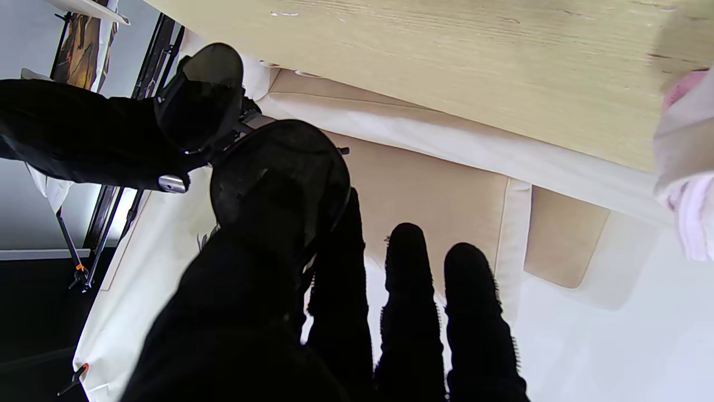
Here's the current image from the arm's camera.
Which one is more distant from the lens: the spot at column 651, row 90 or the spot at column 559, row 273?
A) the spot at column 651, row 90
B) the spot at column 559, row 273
B
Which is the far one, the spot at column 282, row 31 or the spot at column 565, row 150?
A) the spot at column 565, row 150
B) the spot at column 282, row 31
B
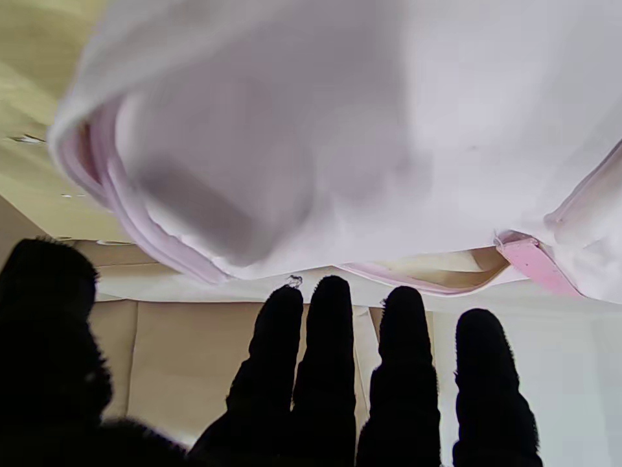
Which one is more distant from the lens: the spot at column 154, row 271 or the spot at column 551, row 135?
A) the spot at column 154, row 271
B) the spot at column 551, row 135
A
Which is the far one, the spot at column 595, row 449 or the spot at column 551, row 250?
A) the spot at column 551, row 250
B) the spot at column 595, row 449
B
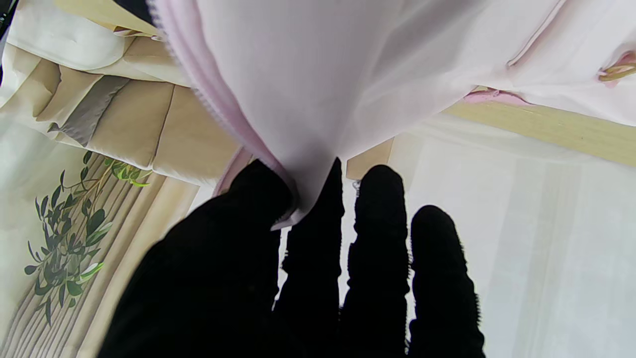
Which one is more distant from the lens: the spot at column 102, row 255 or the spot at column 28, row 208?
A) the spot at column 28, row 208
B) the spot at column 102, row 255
A
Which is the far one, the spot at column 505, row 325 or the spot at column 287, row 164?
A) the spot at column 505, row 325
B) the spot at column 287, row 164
A
